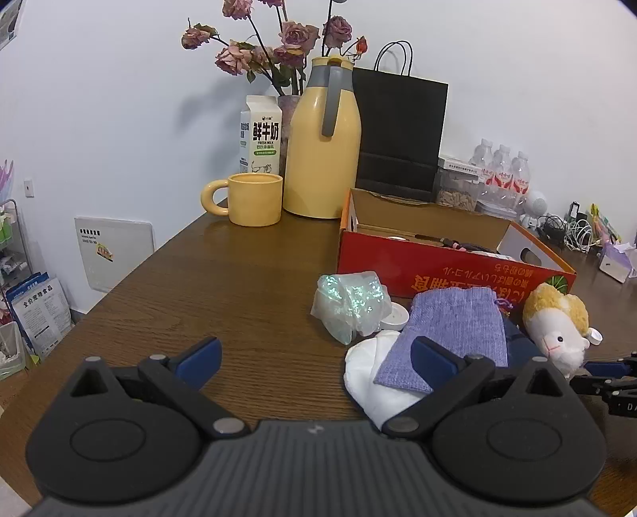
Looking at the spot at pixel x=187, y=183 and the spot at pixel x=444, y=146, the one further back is the spot at pixel x=187, y=183.
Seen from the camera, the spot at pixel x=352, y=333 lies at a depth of 24.3 centimeters.
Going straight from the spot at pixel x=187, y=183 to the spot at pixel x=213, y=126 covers 19.4 centimeters.
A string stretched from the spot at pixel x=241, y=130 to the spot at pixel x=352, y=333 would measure 53.8 centimeters.
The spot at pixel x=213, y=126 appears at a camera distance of 73.3 centimeters.
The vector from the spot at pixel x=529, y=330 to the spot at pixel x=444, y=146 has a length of 60.1 centimeters.
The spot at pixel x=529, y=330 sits 26.1 centimeters from the camera.
